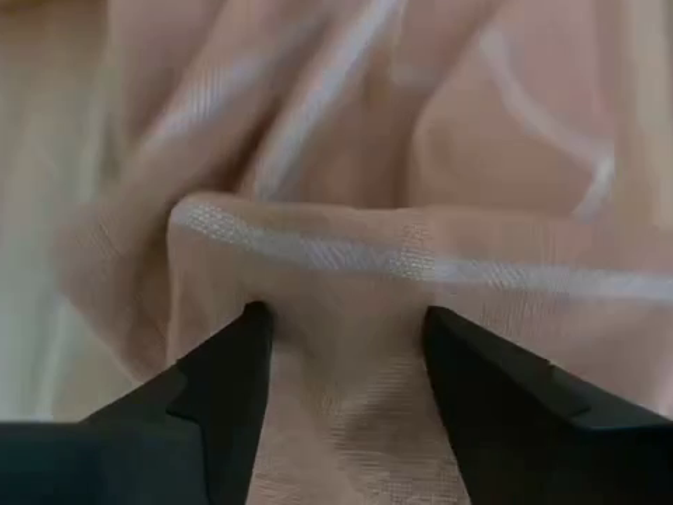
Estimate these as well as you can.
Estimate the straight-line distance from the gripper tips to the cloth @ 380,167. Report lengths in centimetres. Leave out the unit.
6.3
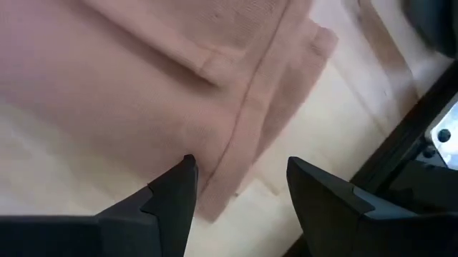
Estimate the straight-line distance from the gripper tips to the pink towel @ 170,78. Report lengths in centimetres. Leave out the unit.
6.6
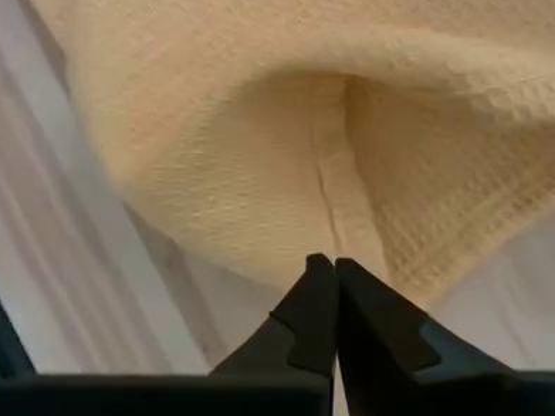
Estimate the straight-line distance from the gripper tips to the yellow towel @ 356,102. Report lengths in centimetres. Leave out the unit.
5.4
